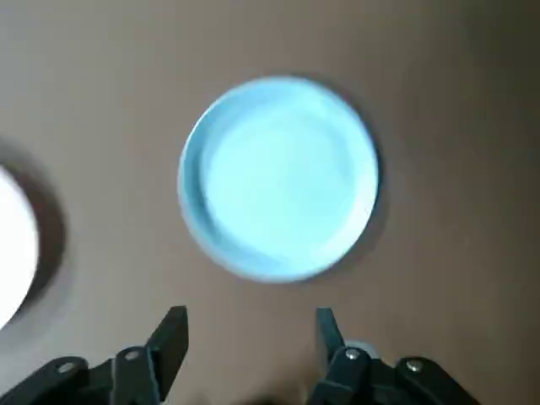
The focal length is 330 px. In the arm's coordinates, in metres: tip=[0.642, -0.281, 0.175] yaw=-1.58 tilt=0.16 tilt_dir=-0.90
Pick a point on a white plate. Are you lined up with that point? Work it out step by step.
White plate: at (19, 242)
Going straight down, the gripper lands at: (241, 259)
Offset right in the image ~ -0.196 m
Offset up in the image ~ 0.020 m
Image right, in the arm's axes = (cos(yaw), sin(yaw)) = (cos(-1.58), sin(-1.58)) = (-0.009, -1.000)
Image up, in the arm's axes = (-sin(yaw), cos(yaw)) = (1.000, -0.009)
Move = offset right * image right + offset up * image up = -0.196 * (-0.009, -1.000) + 0.020 * (1.000, -0.009) = (0.022, 0.196) m
New position = tip + move = (0.642, -0.281) + (0.022, 0.196) = (0.664, -0.085) m
Distance to move = sqrt(0.022**2 + 0.196**2) = 0.197 m
Lined up (within 0.02 m)? 0.197 >= 0.02, so no
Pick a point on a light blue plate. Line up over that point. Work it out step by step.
Light blue plate: at (278, 177)
Going straight down, the gripper lands at: (241, 259)
Offset right in the image ~ 0.037 m
Offset up in the image ~ 0.078 m
Image right, in the arm's axes = (cos(yaw), sin(yaw)) = (cos(-1.58), sin(-1.58)) = (-0.009, -1.000)
Image up, in the arm's axes = (-sin(yaw), cos(yaw)) = (1.000, -0.009)
Move = offset right * image right + offset up * image up = 0.037 * (-0.009, -1.000) + 0.078 * (1.000, -0.009) = (0.078, -0.038) m
New position = tip + move = (0.642, -0.281) + (0.078, -0.038) = (0.720, -0.319) m
Distance to move = sqrt(0.078**2 + (-0.038)**2) = 0.087 m
Lined up before the move (within 0.02 m)? 0.087 >= 0.02, so no
